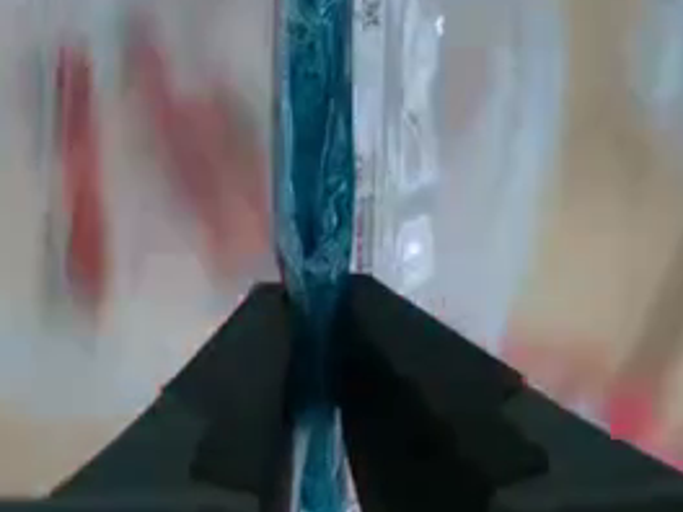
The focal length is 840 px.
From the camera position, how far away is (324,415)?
102 mm

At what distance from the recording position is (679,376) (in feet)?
1.023

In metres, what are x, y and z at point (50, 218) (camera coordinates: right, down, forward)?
(-0.083, -0.010, 0.231)

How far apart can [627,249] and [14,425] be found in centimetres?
21.9

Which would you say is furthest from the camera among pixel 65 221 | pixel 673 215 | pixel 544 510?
pixel 673 215

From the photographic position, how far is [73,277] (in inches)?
9.03

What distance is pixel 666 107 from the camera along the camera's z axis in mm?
347

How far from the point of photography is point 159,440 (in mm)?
65

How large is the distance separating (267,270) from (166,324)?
3.6 cm

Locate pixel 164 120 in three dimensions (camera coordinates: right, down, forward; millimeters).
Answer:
(-55, -42, 254)

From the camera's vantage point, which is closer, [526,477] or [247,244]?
[526,477]

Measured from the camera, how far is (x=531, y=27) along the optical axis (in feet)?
1.086

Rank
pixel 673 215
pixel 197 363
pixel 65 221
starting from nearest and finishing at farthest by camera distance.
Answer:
pixel 197 363 < pixel 65 221 < pixel 673 215

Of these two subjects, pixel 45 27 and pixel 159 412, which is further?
pixel 45 27

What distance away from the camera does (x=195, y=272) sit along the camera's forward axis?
244 mm

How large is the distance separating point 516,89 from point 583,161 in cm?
3.7

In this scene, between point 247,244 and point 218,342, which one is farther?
point 247,244

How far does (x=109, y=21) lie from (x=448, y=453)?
0.225m

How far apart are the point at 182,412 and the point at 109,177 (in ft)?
0.609

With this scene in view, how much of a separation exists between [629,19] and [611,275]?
11.4 centimetres

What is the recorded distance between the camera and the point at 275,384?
7.6 cm

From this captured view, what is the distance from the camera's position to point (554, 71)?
330 mm

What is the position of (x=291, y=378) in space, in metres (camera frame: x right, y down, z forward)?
(-0.006, 0.013, 0.090)
